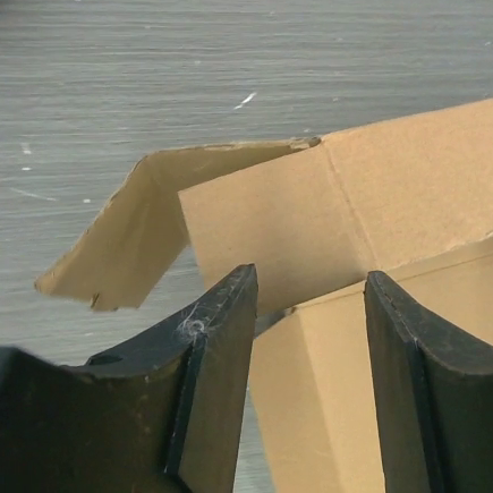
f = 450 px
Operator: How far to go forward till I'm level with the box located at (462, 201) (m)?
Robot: Around 0.036 m
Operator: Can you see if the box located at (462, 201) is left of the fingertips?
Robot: No
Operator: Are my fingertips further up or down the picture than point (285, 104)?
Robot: Down
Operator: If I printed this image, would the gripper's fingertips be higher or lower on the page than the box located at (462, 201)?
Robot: Lower
